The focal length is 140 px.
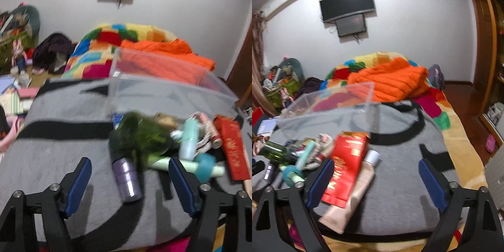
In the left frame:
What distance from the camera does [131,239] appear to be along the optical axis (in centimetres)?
10.2

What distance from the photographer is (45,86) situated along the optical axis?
26.9cm

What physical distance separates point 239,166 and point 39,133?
31.1 centimetres

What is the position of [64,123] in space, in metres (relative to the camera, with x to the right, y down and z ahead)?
(-0.093, -0.004, 0.198)

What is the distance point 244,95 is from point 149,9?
1.48 metres

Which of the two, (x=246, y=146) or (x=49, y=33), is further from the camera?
(x=49, y=33)

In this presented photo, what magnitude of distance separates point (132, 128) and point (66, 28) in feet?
5.98

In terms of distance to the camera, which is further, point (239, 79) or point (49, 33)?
point (239, 79)

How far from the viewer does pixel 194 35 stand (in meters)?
1.47

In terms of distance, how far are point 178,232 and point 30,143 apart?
0.700 feet

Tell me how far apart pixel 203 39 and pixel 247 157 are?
6.764ft

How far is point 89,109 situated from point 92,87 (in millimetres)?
70

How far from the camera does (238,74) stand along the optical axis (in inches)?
63.83

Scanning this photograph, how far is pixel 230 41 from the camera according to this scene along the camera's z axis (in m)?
1.45

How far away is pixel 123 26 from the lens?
78.1cm

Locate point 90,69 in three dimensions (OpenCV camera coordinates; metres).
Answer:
(-0.135, -0.215, 0.488)

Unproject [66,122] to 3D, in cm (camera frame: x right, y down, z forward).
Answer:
(-9.0, -0.5, 20.0)

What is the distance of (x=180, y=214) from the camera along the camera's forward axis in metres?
0.12

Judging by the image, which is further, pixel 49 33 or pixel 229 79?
pixel 229 79

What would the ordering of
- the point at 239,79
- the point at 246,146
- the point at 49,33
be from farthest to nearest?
1. the point at 239,79
2. the point at 49,33
3. the point at 246,146

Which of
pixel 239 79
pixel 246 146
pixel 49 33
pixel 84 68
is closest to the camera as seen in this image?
pixel 246 146

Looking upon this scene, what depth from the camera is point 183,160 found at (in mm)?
164

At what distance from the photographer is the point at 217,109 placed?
0.784 feet
